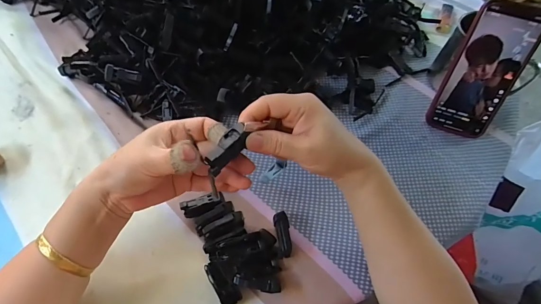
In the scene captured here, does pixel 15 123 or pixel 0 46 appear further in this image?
pixel 0 46

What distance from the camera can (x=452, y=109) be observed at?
0.465 meters

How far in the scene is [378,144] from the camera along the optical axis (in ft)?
1.480

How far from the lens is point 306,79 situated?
45.0cm

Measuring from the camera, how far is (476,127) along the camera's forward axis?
0.468m

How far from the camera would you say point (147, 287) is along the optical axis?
30.7 centimetres

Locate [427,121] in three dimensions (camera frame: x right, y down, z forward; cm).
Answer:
(21.8, -4.1, 48.0)

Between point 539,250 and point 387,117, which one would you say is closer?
point 387,117

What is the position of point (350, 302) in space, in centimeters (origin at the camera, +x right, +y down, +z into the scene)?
(8.0, 15.1, 32.5)

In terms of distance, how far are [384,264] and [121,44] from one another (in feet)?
1.401

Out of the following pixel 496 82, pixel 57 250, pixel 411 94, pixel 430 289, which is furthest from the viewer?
pixel 411 94

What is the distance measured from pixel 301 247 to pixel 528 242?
0.883 meters

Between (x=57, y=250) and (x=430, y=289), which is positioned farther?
(x=430, y=289)

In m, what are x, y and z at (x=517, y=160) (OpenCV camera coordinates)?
(0.568, 0.023, 0.802)

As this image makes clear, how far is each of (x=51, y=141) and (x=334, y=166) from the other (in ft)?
1.125

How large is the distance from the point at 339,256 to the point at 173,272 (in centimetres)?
17.4

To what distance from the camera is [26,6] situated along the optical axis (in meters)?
0.534

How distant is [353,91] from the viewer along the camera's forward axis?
47.2cm

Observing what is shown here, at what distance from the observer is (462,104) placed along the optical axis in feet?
1.511

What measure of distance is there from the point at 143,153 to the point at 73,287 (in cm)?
13.1

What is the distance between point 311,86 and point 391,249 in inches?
9.35

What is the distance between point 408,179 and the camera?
1.412 feet

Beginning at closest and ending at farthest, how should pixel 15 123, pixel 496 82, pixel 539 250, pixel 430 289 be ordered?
1. pixel 430 289
2. pixel 15 123
3. pixel 496 82
4. pixel 539 250
